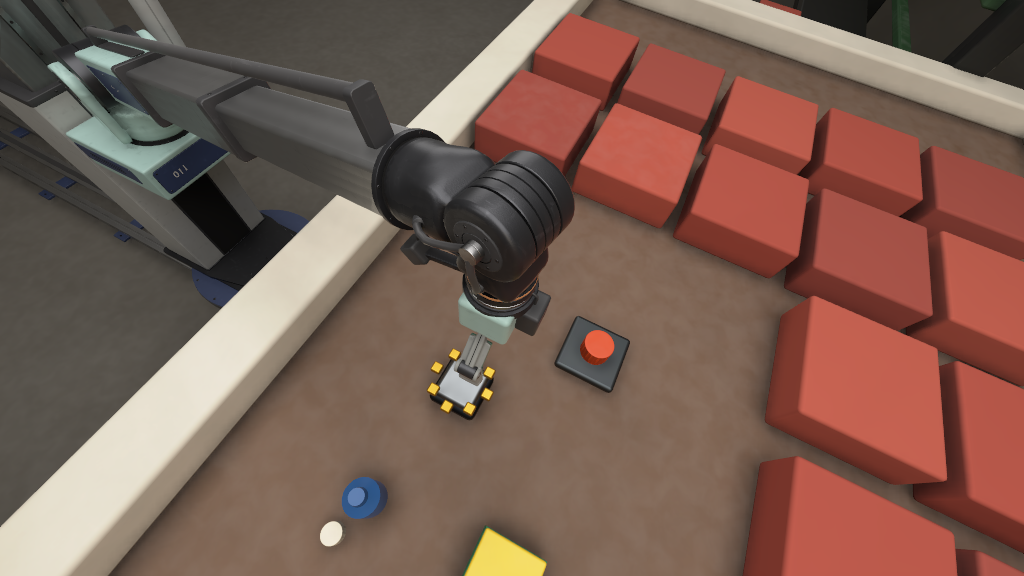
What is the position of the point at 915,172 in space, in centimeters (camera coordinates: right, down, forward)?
(102.1, -29.2, 100.7)

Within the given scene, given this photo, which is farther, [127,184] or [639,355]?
[127,184]

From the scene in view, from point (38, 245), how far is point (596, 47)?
2.314 metres

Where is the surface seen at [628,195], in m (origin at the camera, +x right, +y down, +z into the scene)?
(0.271, -0.215, 0.926)

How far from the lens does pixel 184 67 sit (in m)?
0.564

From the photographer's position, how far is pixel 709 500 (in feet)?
2.231

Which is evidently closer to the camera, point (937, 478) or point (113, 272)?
point (937, 478)

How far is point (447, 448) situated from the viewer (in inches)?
26.88

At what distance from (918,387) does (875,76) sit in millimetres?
1192

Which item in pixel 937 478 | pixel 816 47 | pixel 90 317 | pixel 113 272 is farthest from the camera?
pixel 113 272

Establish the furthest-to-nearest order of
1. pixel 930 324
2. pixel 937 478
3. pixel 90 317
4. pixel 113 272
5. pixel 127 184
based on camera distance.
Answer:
1. pixel 113 272
2. pixel 90 317
3. pixel 127 184
4. pixel 930 324
5. pixel 937 478

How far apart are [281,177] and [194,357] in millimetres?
1583

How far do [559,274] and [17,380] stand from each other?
192.9 centimetres

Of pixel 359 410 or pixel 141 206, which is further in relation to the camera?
pixel 141 206

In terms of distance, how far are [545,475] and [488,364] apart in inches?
8.57

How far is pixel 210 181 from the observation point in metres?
1.245

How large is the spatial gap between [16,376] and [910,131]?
3108mm

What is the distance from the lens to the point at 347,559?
0.595 meters

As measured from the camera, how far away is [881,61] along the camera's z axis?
4.267 feet

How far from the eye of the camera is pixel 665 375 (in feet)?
2.573

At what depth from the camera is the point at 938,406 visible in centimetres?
69.6

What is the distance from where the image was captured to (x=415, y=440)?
0.684 metres

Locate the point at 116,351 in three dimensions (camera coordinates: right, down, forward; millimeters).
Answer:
(-1455, 234, 1465)
